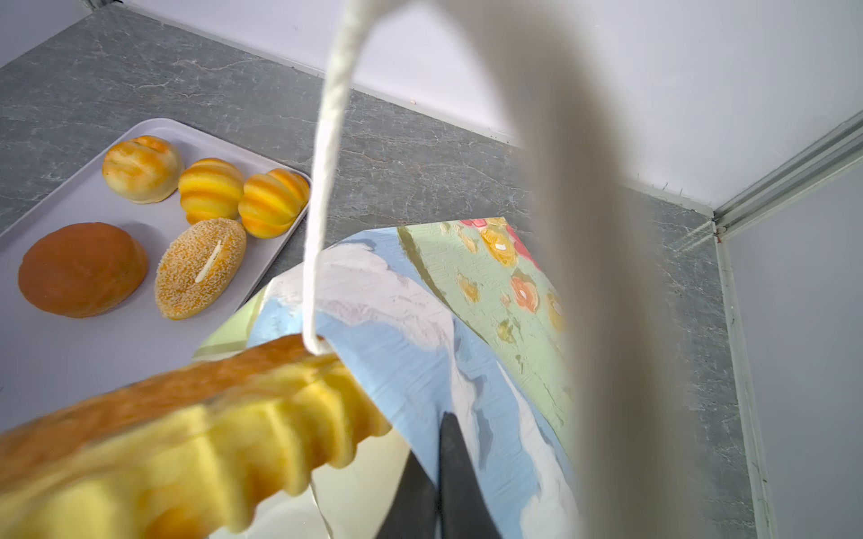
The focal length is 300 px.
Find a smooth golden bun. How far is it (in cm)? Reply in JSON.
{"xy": [142, 167], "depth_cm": 35.2}
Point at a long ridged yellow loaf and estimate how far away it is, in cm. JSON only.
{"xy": [163, 459], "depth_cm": 7.2}
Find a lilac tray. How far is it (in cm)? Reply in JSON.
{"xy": [94, 343], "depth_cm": 30.6}
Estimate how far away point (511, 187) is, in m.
0.47
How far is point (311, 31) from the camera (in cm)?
50.4
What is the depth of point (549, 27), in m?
0.41
